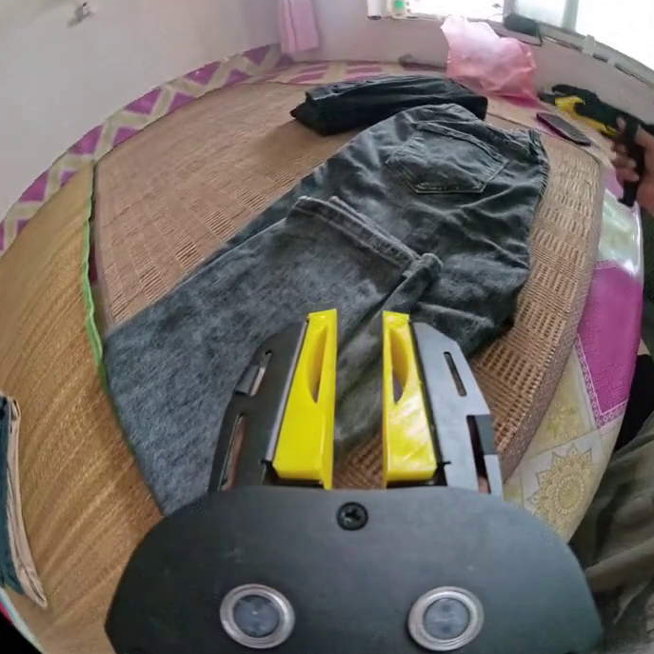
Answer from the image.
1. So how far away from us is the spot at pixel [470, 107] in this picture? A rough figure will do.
The spot at pixel [470, 107] appears at a camera distance of 67 cm.
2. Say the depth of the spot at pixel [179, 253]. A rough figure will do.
Along the camera's viewing axis, the spot at pixel [179, 253] is 56 cm out.
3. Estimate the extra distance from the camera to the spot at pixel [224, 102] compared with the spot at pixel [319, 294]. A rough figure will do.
How much farther the spot at pixel [224, 102] is than the spot at pixel [319, 294] from the camera: 99 cm.
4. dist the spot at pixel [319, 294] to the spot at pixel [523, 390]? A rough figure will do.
A string stretched from the spot at pixel [319, 294] to the spot at pixel [523, 390] would measure 33 cm.
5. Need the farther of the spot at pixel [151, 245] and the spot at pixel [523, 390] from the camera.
Between the spot at pixel [151, 245] and the spot at pixel [523, 390], the object deeper in the scene is the spot at pixel [151, 245].
